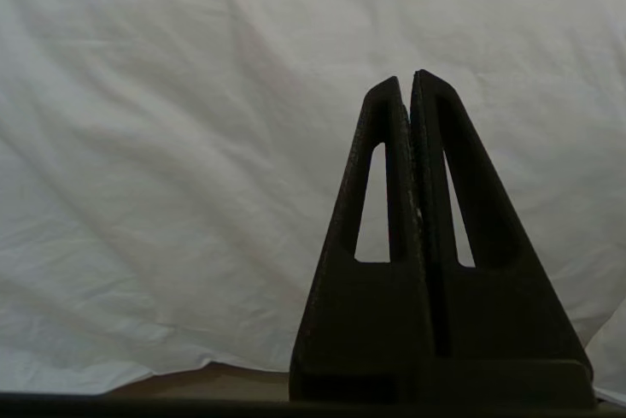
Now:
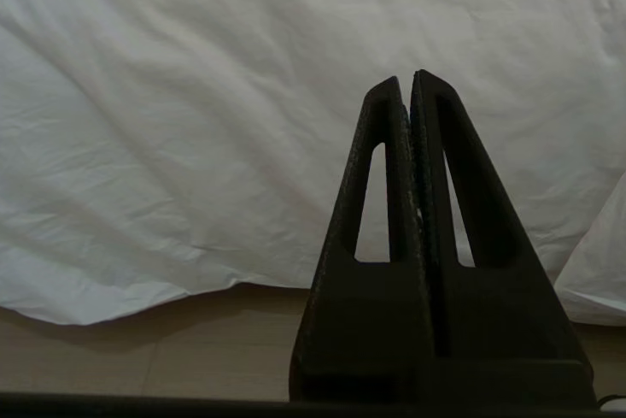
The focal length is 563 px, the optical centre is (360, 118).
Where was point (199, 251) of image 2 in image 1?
[166, 330]
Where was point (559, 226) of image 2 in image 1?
[574, 306]
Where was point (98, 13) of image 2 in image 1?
[41, 71]
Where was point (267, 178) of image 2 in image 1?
[241, 255]
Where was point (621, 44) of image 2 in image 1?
out of view
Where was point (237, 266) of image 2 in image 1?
[210, 345]
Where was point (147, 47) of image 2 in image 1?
[99, 111]
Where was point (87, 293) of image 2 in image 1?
[37, 379]
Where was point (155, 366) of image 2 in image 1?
out of view
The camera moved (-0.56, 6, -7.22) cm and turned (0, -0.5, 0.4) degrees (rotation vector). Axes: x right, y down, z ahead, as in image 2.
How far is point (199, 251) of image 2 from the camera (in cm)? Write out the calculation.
Same point in image 1: (166, 330)
Lens distortion: small
Corrected for the turn = (166, 330) rotated by (0, 0.5, -0.4) degrees = (173, 331)
Disparity in y = 331 - 251 = 80 px
Pixels from centre = 331 - 118 = 213 px
Depth = (focal length * move down - pixels from centre * move ahead) / disparity = (563 * 6 - 213 * (-7.22)) / 80 = (3378 - (-1537.86)) / 80 = 4915.86 / 80 = 61.4 cm
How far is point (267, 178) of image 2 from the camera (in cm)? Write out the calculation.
Same point in image 1: (241, 255)
Lens distortion: small
Corrected for the turn = (241, 255) rotated by (0, 0.5, -0.4) degrees = (247, 256)
Disparity in y = 256 - 178 = 78 px
Pixels from centre = 256 - 118 = 138 px
Depth = (focal length * move down - pixels from centre * move ahead) / disparity = (563 * 6 - 138 * (-7.22)) / 78 = (3378 - (-996.36)) / 78 = 4374.36 / 78 = 56.1 cm
